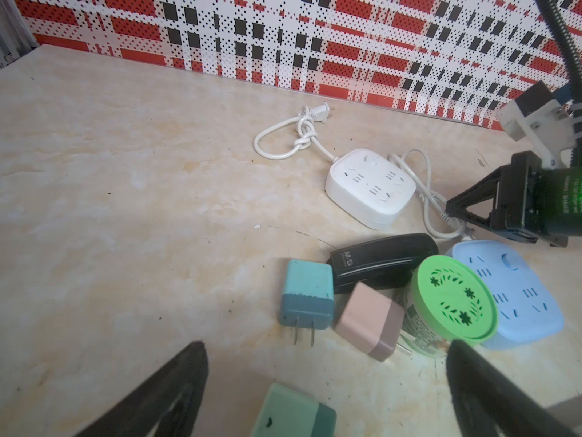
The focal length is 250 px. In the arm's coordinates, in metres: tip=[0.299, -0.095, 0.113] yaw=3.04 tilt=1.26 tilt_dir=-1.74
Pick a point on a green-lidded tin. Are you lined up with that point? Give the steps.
Green-lidded tin: pixel (448, 302)
Where the gripper would land, going straight down: (296, 402)
Offset right in the picture ≈ 0.112 m
Offset up in the picture ≈ 0.060 m
Picture right, in the arm's axes = (cos(yaw), sin(yaw)) = (cos(3.04), sin(3.04)) = (-0.995, 0.101)
Picture up, in the arm's axes = (-sin(yaw), cos(yaw)) = (-0.101, -0.995)
Move = offset right × picture right + offset up × picture up = 0.112 × (-0.995, 0.101) + 0.060 × (-0.101, -0.995) = (-0.117, -0.048) m
New position = tip + move = (0.299, -0.095) + (-0.117, -0.048) = (0.182, -0.143) m
Distance to move = √((-0.117)² + (-0.048)²) = 0.126 m
Lined up (within 0.02 m)? 0.126 ≥ 0.02, so no
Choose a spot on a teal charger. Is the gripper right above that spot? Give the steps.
Teal charger: pixel (307, 293)
Where the gripper would land, going straight down: (296, 402)
Offset right in the picture ≈ 0.004 m
Offset up in the picture ≈ 0.066 m
Picture right, in the arm's axes = (cos(yaw), sin(yaw)) = (cos(3.04), sin(3.04)) = (-0.995, 0.101)
Picture up, in the arm's axes = (-sin(yaw), cos(yaw)) = (-0.101, -0.995)
Move = offset right × picture right + offset up × picture up = 0.004 × (-0.995, 0.101) + 0.066 × (-0.101, -0.995) = (-0.011, -0.065) m
New position = tip + move = (0.299, -0.095) + (-0.011, -0.065) = (0.288, -0.160) m
Distance to move = √((-0.011)² + (-0.065)²) = 0.066 m
Lined up (within 0.02 m)? 0.066 ≥ 0.02, so no
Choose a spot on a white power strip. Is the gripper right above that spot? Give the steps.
White power strip: pixel (370, 187)
Where the gripper would land, going straight down: (296, 402)
Offset right in the picture ≈ 0.071 m
Offset up in the picture ≈ 0.197 m
Picture right, in the arm's axes = (cos(yaw), sin(yaw)) = (cos(3.04), sin(3.04)) = (-0.995, 0.101)
Picture up, in the arm's axes = (-sin(yaw), cos(yaw)) = (-0.101, -0.995)
Move = offset right × picture right + offset up × picture up = 0.071 × (-0.995, 0.101) + 0.197 × (-0.101, -0.995) = (-0.091, -0.189) m
New position = tip + move = (0.299, -0.095) + (-0.091, -0.189) = (0.208, -0.284) m
Distance to move = √((-0.091)² + (-0.189)²) = 0.210 m
Lined up (within 0.02 m)? 0.210 ≥ 0.02, so no
